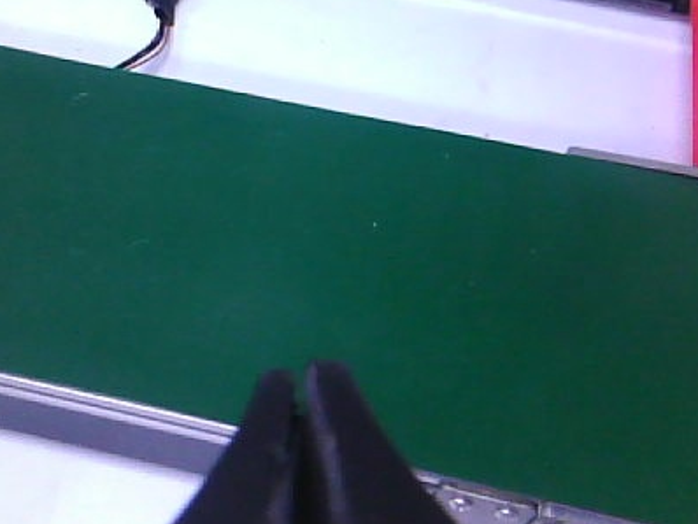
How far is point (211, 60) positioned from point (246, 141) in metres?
0.13

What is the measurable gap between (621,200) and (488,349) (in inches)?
3.56

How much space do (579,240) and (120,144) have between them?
7.57 inches

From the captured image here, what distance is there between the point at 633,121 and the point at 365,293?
0.721 ft

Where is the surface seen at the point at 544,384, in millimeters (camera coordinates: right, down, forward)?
(70, 44, 321)

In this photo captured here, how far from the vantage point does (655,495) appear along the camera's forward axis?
0.30 meters

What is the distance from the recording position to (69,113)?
36.3cm

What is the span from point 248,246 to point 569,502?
0.481 feet

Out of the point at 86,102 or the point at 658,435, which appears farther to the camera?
the point at 86,102

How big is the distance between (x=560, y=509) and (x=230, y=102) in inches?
8.13

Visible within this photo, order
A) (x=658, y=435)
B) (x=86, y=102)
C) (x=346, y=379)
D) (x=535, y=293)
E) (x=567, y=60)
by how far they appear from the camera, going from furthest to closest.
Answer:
(x=567, y=60), (x=86, y=102), (x=535, y=293), (x=658, y=435), (x=346, y=379)

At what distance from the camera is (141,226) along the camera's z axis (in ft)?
1.11

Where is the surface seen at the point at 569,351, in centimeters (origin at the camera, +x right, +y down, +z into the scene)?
(8.1, 3.3, 32.9)

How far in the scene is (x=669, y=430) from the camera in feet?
1.04

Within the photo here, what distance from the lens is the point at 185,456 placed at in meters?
0.34

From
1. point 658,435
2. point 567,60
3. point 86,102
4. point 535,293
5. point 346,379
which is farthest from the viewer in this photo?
point 567,60

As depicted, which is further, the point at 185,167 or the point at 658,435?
the point at 185,167

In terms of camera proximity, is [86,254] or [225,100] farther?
[225,100]

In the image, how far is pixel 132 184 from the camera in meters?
0.35

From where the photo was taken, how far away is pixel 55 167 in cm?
35.0

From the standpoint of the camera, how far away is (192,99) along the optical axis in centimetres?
37.1

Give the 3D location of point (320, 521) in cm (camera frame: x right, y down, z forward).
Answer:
(-0.3, 2.6, 8.9)

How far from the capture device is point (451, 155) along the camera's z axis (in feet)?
1.20
